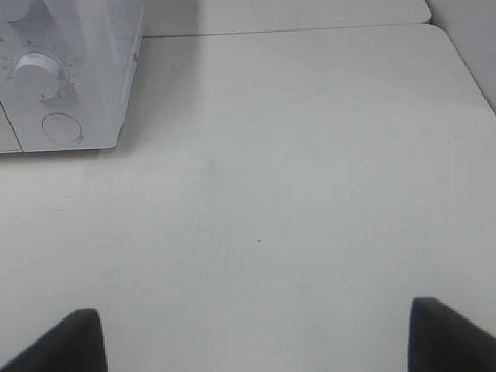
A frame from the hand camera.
the numbered dial at <41, 79> relative to gripper = 0.17 metres to the left / 0.01 metres up / 0.35 metres forward
